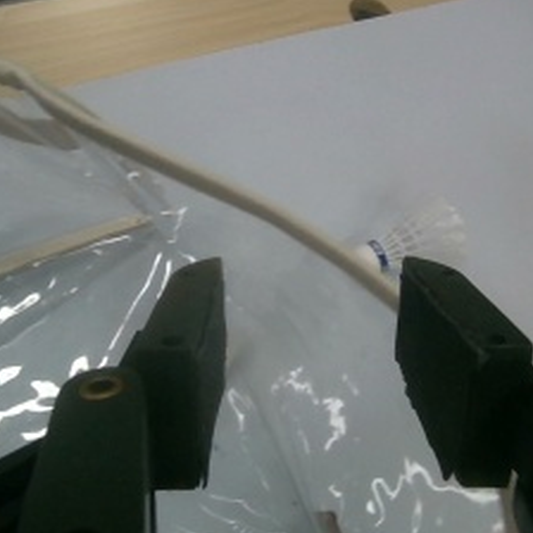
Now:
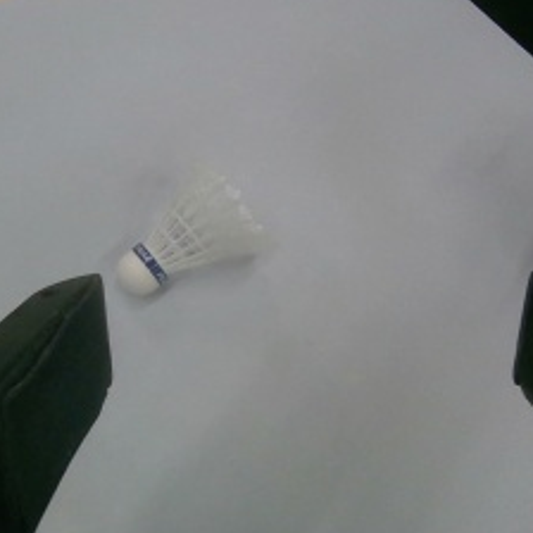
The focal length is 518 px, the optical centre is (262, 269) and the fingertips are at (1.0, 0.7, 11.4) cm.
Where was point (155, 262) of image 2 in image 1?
[385, 257]
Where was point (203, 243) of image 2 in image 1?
[423, 251]
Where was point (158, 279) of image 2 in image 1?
[382, 269]
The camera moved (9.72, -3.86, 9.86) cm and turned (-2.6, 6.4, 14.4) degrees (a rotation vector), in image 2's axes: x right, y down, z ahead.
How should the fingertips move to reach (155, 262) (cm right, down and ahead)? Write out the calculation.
Same point in image 1: (385, 257)
Lens distortion: small
Without the rotation = (385, 257) rotated by (2.6, -6.4, -14.4) degrees = (316, 212)
Shift in x = 316 - 155 = 161 px
Pixels from centre = 316 - 262 = 54 px
Depth = (focal length × move right - pixels from centre × move ahead) / shift = (518 × 9.72 - 54 × 9.86) / 161 = (5034.96 - 532.44) / 161 = 4502.52 / 161 = 28.0 cm
Right of the camera = (x - centre x) × depth / focal length = (155 - 262) × 28.0 / 518 = -5.8 cm
Down from the camera = (y - centre y) × depth / focal length = (262 - 269) × 28.0 / 518 = -0.4 cm
From the fingertips = (right, down, depth) - fingertips = (-5.8, -0.4, 28.0) - (1.0, 0.7, 11.4) = (-6.8, -1.1, 16.6) cm
Would the fingertips close on that exact spot? no
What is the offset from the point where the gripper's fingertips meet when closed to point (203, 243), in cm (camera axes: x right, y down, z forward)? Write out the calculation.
Same point in image 1: (423, 251)
Lens distortion: small
Without the rotation = (423, 251) rotated by (2.6, -6.4, -14.4) degrees = (350, 197)
Shift in x = 350 - 203 = 147 px
Pixels from centre = 350 - 262 = 88 px
Depth = (focal length × move right - pixels from centre × move ahead) / shift = (518 × 9.72 - 88 × 9.86) / 147 = (5034.96 - 867.68) / 147 = 4167.28 / 147 = 28.3 cm
Right of the camera = (x - centre x) × depth / focal length = (203 - 262) × 28.3 / 518 = -3.2 cm
Down from the camera = (y - centre y) × depth / focal length = (243 - 269) × 28.3 / 518 = -1.4 cm
From the fingertips = (right, down, depth) - fingertips = (-3.2, -1.4, 28.3) - (1.0, 0.7, 11.4) = (-4.2, -2.1, 16.9) cm
Would the fingertips close on that exact spot? no
